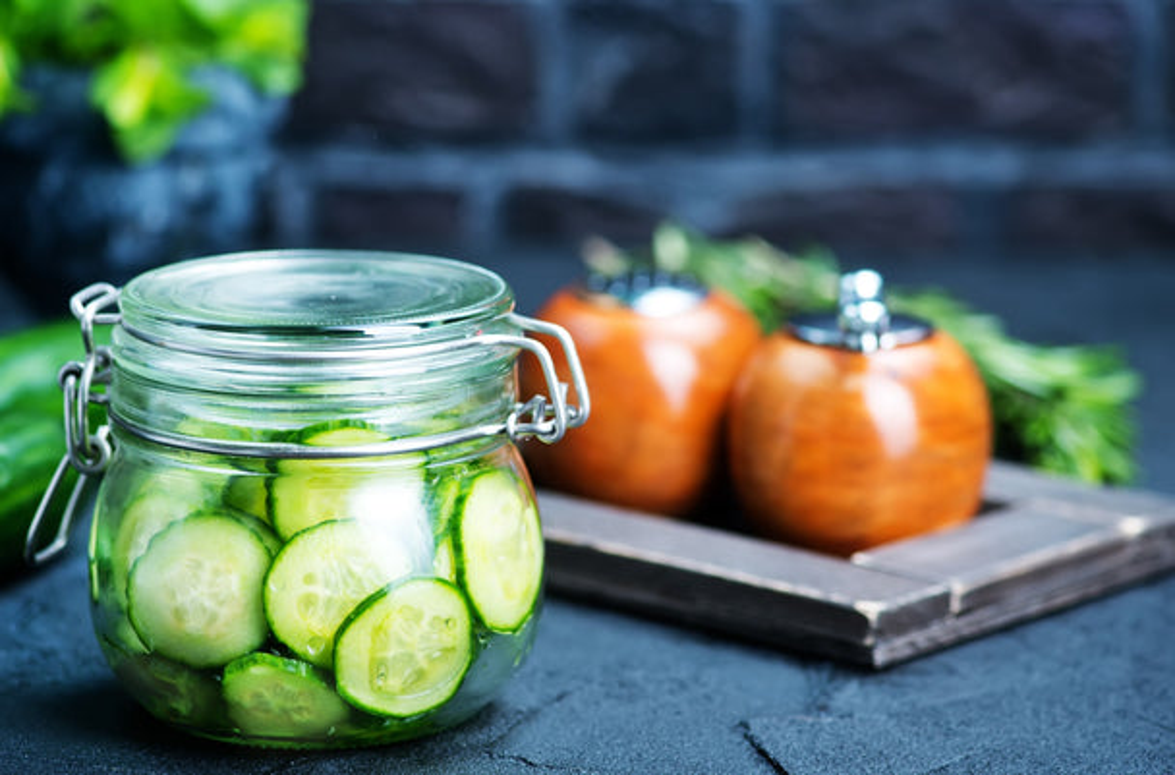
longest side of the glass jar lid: 9.1 centimetres
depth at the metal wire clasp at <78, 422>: 60.7 centimetres
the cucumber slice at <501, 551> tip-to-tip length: 3.8 centimetres
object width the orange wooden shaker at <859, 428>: 7.3 centimetres
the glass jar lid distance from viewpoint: 57.6 centimetres
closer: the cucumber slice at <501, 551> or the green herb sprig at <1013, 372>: the cucumber slice
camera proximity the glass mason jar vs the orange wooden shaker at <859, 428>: the glass mason jar
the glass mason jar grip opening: 11.4 centimetres
